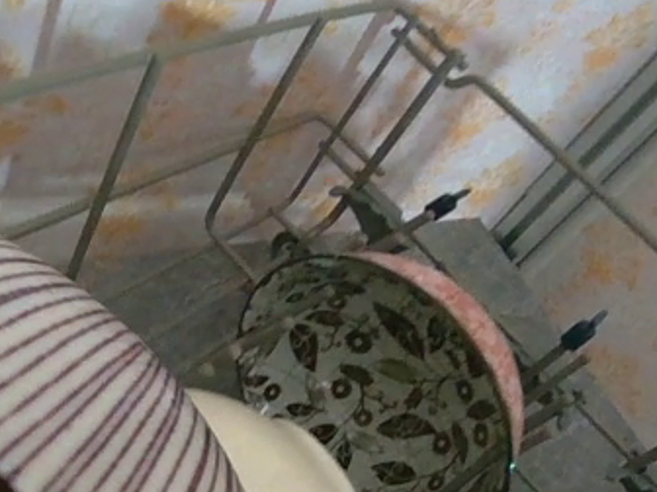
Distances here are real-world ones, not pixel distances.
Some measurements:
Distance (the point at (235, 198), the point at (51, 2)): 165 mm
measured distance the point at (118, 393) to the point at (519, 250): 566 mm
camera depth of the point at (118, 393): 64 mm
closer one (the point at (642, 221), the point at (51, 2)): The point at (51, 2)
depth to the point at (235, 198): 410 mm
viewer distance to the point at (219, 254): 427 mm
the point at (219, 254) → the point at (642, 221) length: 309 mm
